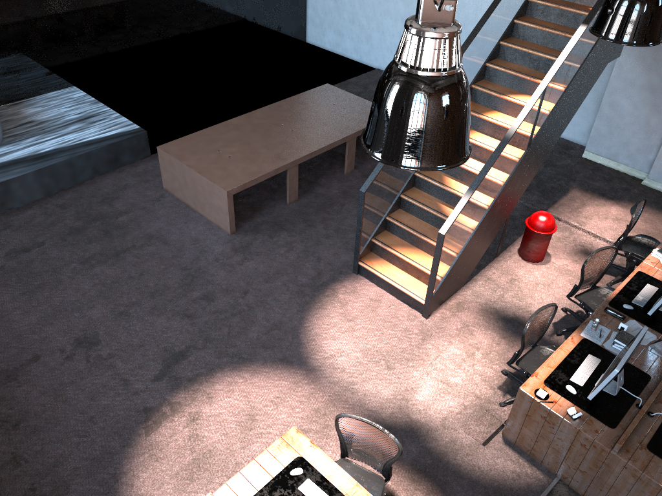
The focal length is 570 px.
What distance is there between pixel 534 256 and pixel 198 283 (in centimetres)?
448

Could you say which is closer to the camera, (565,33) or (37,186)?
(565,33)

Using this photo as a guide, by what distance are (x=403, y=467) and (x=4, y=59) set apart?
910 cm

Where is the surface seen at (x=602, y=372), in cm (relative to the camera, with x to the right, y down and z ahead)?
(256, 118, 541)

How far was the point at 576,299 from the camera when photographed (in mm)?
7291

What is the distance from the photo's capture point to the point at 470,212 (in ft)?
21.3

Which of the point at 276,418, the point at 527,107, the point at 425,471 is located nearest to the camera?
the point at 425,471

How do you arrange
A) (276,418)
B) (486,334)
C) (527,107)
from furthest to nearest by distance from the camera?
(486,334) → (527,107) → (276,418)

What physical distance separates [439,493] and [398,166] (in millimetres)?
4014

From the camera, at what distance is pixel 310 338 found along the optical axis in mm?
6591

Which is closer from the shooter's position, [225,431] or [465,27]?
[225,431]

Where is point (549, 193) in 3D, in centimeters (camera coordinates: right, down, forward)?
(353, -88, 927)

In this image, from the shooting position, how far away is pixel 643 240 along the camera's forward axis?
754cm

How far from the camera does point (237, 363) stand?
20.5 ft

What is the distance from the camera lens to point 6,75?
974cm

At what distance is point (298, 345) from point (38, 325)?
3000 mm

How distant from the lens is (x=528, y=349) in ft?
21.6

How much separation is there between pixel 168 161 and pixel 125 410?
3.95 meters

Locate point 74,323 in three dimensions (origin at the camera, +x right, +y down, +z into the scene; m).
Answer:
(-2.96, 0.88, 6.62)

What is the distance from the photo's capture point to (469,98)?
83.3 inches

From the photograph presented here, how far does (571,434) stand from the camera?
16.4ft

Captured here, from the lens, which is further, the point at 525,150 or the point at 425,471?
the point at 525,150

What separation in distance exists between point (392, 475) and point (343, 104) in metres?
6.48
